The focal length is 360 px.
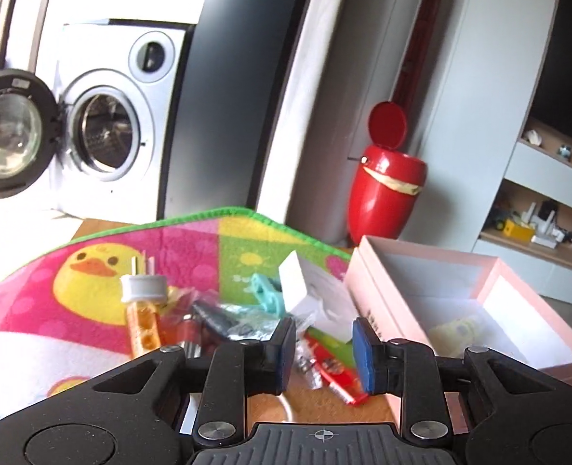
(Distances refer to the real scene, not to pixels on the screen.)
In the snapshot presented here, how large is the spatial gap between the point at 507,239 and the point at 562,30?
1.19 meters

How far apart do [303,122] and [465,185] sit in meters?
0.91

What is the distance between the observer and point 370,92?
4.279 feet

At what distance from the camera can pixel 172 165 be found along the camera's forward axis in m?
1.26

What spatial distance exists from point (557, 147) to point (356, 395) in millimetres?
1985

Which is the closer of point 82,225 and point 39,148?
point 82,225

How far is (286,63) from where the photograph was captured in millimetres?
1081

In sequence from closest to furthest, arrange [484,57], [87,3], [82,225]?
[82,225] < [87,3] < [484,57]

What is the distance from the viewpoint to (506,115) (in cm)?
138.6

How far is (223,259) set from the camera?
0.38 m

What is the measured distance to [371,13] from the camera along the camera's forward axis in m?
1.17

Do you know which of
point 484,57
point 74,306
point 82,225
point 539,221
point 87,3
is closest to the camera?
point 74,306

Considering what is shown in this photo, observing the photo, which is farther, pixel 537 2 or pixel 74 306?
pixel 537 2

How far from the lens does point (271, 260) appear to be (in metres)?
0.40

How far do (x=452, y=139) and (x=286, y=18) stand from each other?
0.94m

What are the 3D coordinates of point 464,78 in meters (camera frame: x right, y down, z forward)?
(0.787, -0.704, 1.376)

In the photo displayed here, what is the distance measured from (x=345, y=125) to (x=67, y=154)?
115.4 cm

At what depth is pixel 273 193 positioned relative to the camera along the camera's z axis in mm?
1248

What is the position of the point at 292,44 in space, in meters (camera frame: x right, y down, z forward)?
(0.008, -0.607, 1.054)

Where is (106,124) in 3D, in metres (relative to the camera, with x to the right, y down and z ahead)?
(-0.772, -0.455, 1.356)

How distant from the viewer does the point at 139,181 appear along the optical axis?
50.52 inches

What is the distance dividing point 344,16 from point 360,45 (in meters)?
0.13
